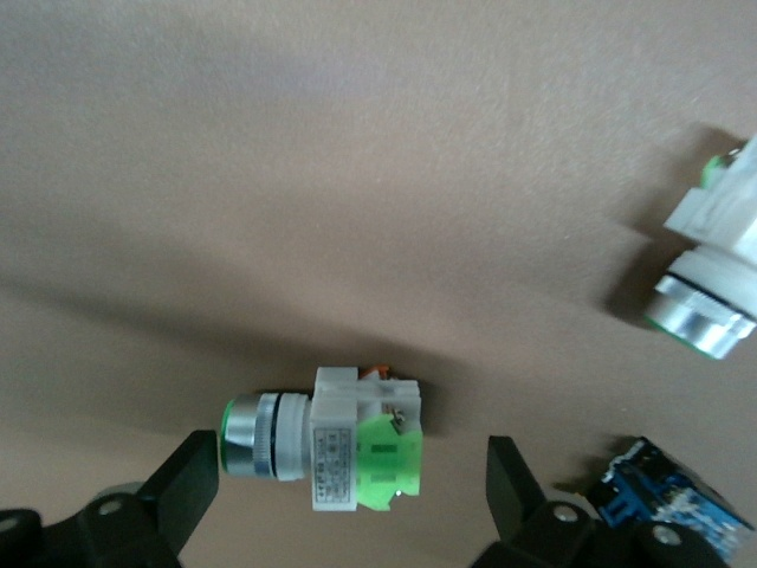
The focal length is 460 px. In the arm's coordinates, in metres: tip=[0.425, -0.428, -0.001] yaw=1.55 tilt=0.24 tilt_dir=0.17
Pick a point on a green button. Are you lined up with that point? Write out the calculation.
Green button: pixel (331, 439)
Where the gripper would land: (353, 462)
Offset right in the picture ≈ -0.005 m
Offset up in the picture ≈ 0.025 m
Picture right, in the arm's axes = (cos(yaw), sin(yaw)) = (cos(1.55), sin(1.55)) = (0.021, 1.000)
Picture up, in the arm's axes = (-sin(yaw), cos(yaw)) = (-1.000, 0.021)
Move = offset right * picture right + offset up * picture up = -0.005 * (0.021, 1.000) + 0.025 * (-1.000, 0.021) = (-0.025, -0.004) m
Target = tip + move = (0.425, -0.428) + (-0.025, -0.004) = (0.400, -0.432) m
Length of the move = sqrt((-0.025)^2 + (-0.004)^2) = 0.025 m
Lined up (within 0.02 m)? 0.025 >= 0.02, so no
